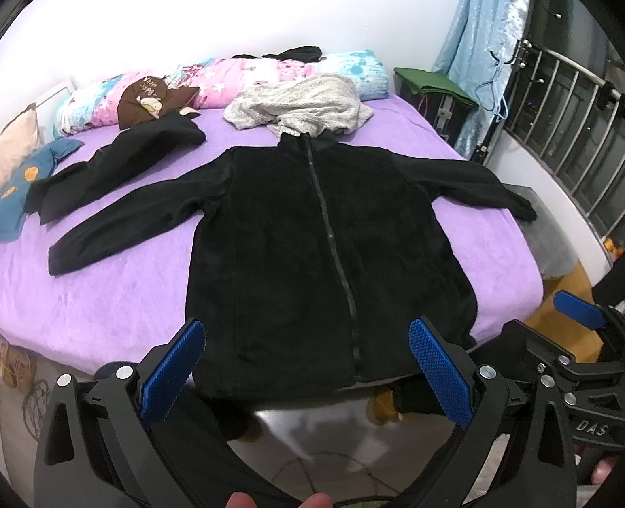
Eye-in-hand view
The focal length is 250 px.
[request] The grey fleece at (305, 104): less than 300 mm from camera? Return JSON.
[reply] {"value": false}
[request] The black zip-up fleece jacket at (309, 249): less than 200 mm from camera? Return JSON.
[reply] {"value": false}
[request] The surface at (167, 312): less than 690 mm from camera? Return JSON.
[reply] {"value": true}
[request] The surface at (372, 141): less than 1000 mm from camera? Return JSON.
[reply] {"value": true}
